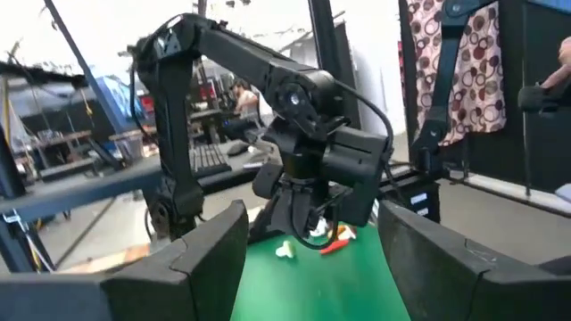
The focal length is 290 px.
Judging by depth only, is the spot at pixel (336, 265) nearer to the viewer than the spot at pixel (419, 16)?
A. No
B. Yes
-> B
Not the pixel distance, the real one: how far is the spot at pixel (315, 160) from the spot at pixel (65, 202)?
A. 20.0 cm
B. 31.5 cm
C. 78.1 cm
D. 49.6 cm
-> C
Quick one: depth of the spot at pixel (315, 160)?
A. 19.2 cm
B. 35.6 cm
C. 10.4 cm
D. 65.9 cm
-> B
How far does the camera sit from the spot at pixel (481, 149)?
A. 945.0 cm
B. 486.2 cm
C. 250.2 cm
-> C
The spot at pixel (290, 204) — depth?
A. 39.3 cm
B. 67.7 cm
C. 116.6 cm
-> A
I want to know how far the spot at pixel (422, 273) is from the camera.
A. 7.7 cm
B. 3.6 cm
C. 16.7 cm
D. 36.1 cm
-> A
